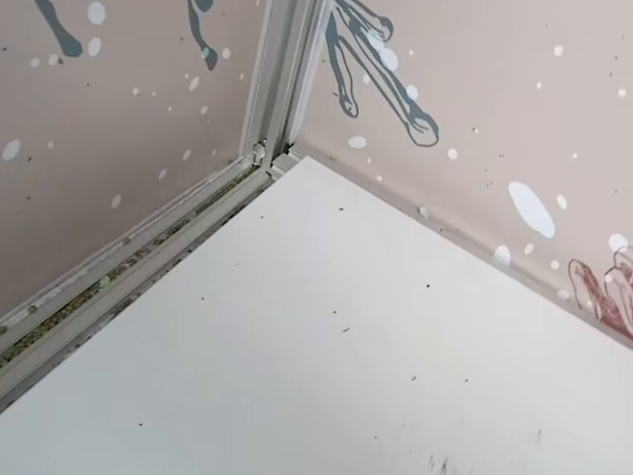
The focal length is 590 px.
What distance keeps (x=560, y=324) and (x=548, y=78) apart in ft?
0.70

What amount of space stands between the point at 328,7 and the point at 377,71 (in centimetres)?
6.8

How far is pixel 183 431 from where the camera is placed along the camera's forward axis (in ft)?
1.26

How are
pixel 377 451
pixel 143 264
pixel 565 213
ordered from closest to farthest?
pixel 377 451
pixel 143 264
pixel 565 213

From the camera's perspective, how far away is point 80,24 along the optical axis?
0.39 metres

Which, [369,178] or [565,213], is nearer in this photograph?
[565,213]

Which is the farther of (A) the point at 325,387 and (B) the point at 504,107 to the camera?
(B) the point at 504,107

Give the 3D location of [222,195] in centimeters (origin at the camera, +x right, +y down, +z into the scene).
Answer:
(-7.9, -3.7, 59.8)

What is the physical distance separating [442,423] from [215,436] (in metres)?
0.15

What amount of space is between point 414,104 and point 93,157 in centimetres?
27.4

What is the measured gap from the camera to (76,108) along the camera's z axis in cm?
42.4

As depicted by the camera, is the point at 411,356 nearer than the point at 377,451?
No

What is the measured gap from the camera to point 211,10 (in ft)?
1.60

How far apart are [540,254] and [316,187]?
233mm

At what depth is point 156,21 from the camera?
1.459ft

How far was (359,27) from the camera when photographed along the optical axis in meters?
0.56

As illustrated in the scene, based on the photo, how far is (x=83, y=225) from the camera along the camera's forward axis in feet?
1.61

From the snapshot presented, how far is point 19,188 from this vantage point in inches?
16.54

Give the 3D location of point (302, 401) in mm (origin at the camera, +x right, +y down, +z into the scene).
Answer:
(-5, 103, 412)

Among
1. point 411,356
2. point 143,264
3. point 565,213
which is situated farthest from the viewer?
point 565,213

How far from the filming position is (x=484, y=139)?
0.55 m

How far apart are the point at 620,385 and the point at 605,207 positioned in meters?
0.16

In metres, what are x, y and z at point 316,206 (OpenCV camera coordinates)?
(0.006, -0.026, 0.551)
